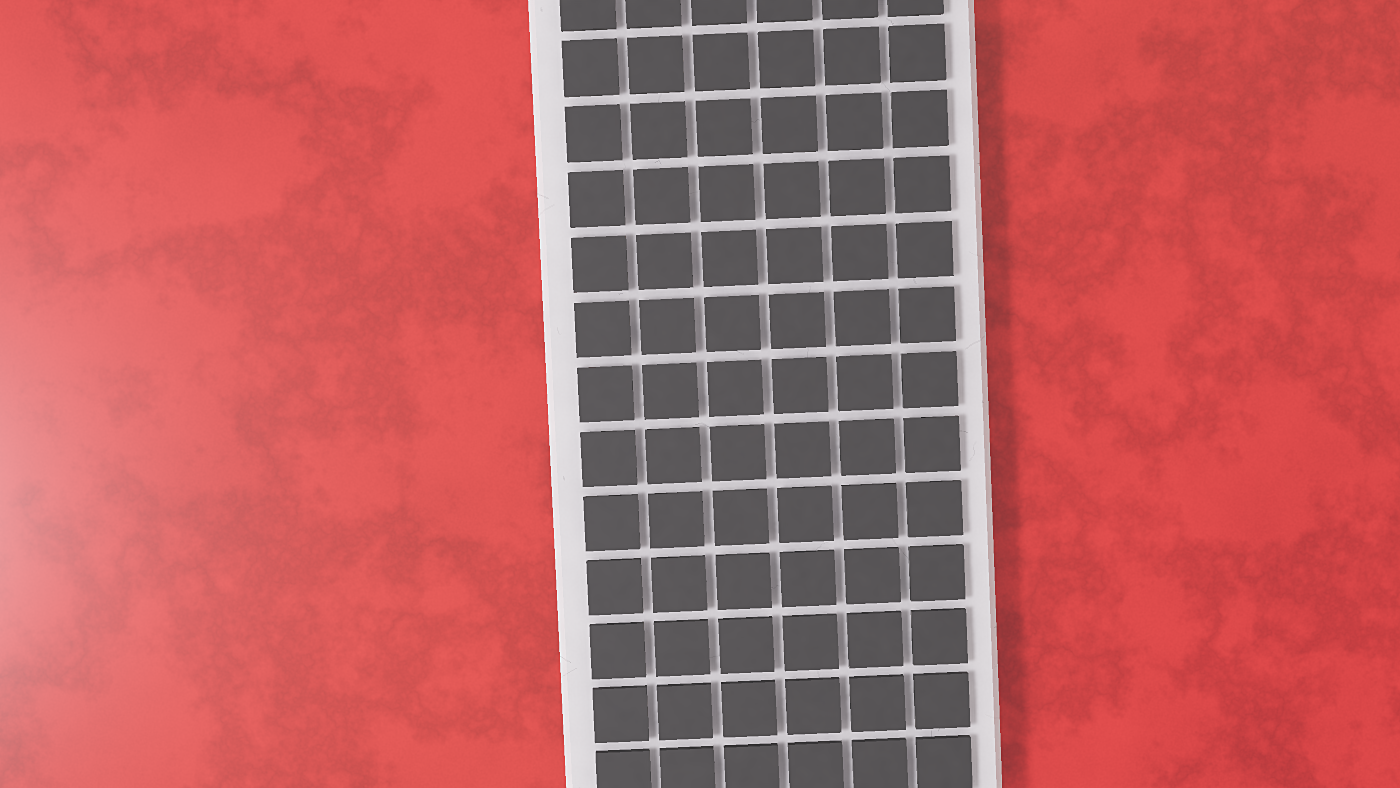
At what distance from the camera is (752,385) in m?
0.518

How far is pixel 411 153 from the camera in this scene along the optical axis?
53.2 cm

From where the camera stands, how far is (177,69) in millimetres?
531

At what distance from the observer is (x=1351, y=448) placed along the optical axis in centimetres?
53.5

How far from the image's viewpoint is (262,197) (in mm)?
533

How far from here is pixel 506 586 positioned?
1.766ft

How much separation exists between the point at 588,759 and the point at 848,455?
119mm

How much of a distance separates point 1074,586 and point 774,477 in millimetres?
99

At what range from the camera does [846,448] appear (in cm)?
51.9

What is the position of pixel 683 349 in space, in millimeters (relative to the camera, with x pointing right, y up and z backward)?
(-5, 13, -517)

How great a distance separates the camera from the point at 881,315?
51.7 centimetres

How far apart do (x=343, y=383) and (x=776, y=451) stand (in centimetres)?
13.3

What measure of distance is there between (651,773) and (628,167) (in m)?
0.179

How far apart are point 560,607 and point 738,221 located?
0.126m

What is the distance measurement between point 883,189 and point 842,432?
72 mm

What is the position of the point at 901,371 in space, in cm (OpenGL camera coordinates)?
(5.9, 0.7, -52.0)

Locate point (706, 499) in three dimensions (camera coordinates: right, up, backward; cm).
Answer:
(0.2, -3.1, -52.3)

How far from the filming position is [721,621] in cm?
52.1
